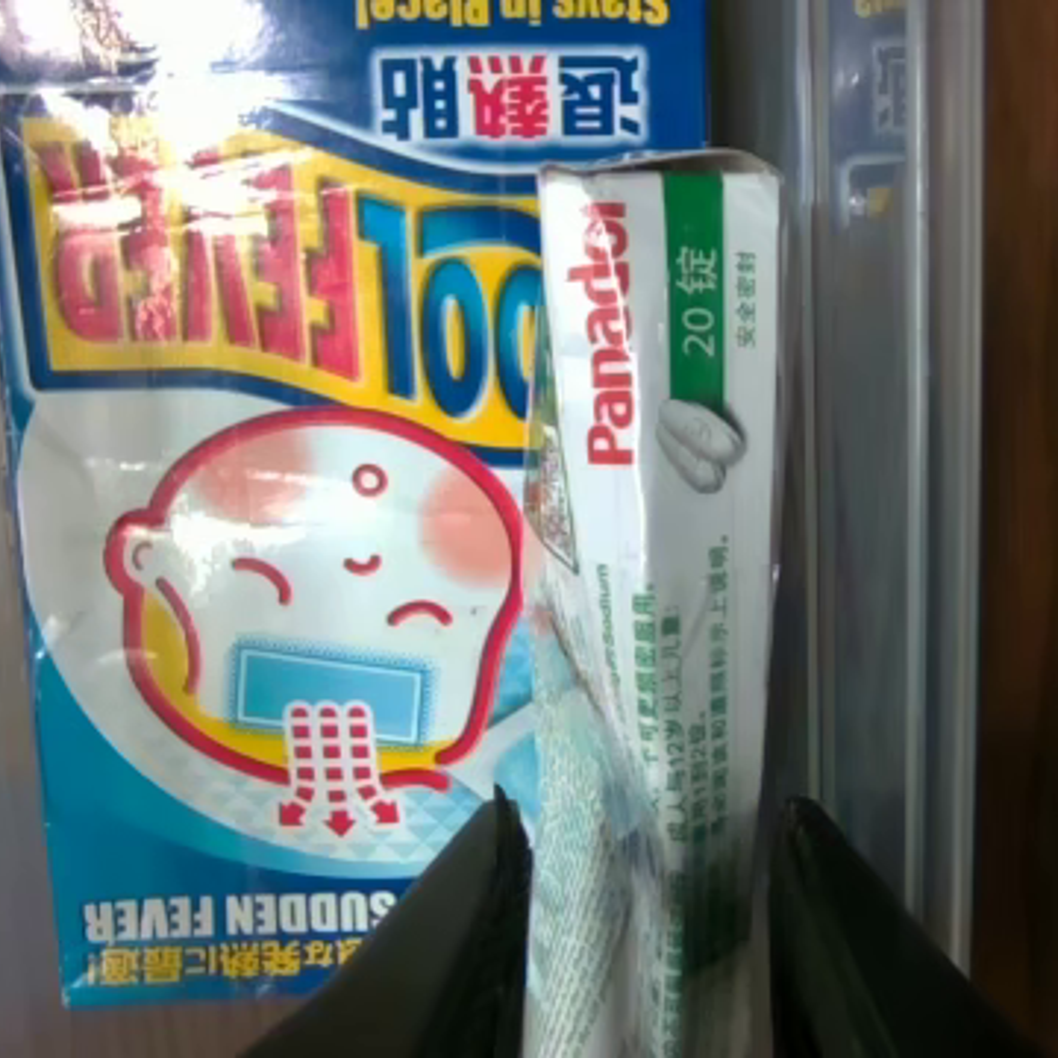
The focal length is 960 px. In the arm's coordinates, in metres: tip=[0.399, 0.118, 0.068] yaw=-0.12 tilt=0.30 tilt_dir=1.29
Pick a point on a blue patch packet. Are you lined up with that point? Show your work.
Blue patch packet: at (257, 160)
Where the gripper would land: (647, 875)
Error right in the picture ≈ -0.052 m
Error up in the picture ≈ 0.078 m
Picture right, in the arm's axes = (cos(yaw), sin(yaw)) = (cos(-0.12), sin(-0.12)) = (0.993, -0.120)
Picture up, in the arm's axes = (-sin(yaw), cos(yaw)) = (0.120, 0.993)
Move = error right × picture right + error up × picture up = -0.052 × (0.993, -0.120) + 0.078 × (0.120, 0.993) = (-0.042, 0.084) m
Goal = tip + move = (0.399, 0.118) + (-0.042, 0.084) = (0.357, 0.202) m
Length of the move = √((-0.042)² + 0.084²) = 0.094 m
Lined up (within 0.02 m)? 0.094 ≥ 0.02, so no
